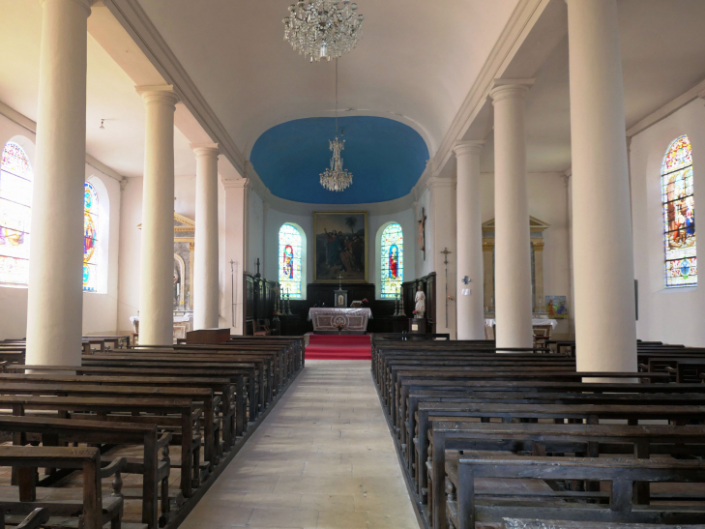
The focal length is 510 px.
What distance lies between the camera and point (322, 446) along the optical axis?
16.6 feet

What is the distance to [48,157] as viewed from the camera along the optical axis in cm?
564

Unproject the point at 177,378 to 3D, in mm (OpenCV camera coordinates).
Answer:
(-1496, 975, 4389)

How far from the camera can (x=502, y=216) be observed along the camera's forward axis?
27.3 ft

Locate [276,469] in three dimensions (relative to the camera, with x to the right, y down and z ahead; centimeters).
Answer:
(-65, 175, 437)

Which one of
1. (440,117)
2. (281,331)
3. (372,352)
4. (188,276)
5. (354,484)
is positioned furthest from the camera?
(281,331)

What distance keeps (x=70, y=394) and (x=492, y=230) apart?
47.9ft

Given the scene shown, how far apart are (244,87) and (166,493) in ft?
35.7

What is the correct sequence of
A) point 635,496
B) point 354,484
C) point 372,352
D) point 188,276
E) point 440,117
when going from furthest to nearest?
1. point 188,276
2. point 440,117
3. point 372,352
4. point 354,484
5. point 635,496

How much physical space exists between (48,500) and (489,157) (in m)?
14.5

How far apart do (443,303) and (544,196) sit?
5681 millimetres

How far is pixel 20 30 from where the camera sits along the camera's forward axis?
8909 mm

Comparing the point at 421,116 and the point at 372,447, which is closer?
the point at 372,447

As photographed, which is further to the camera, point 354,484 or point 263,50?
point 263,50

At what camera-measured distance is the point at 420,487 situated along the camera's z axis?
11.3 feet

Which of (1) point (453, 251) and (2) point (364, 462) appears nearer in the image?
(2) point (364, 462)

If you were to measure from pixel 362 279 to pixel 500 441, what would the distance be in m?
18.6

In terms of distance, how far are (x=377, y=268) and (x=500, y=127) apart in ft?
43.8

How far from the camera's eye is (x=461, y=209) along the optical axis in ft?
38.8

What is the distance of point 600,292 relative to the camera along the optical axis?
5.23m

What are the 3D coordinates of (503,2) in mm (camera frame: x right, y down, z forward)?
(2343, -4070, 7983)

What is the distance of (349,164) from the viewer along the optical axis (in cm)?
2064

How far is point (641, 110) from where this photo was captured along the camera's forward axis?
1220 cm
